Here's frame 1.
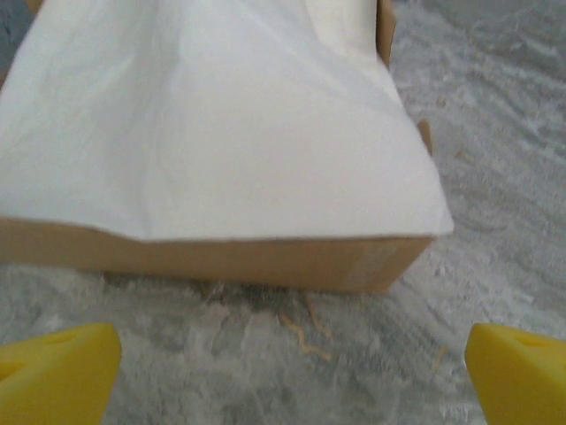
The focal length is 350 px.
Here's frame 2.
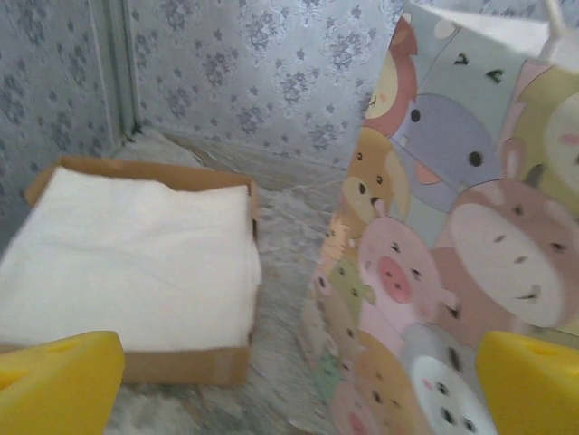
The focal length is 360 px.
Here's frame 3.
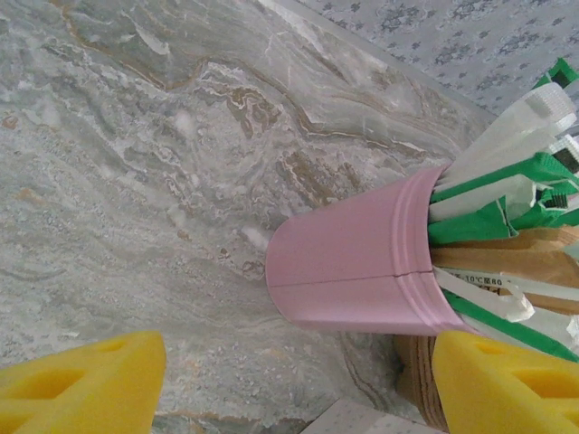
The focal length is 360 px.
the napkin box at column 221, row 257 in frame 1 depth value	133 millimetres
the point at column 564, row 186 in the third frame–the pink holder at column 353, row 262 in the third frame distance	114 millimetres
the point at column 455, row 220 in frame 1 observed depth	189 millimetres
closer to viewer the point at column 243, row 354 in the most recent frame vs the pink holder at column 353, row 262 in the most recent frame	the pink holder at column 353, row 262 in the most recent frame
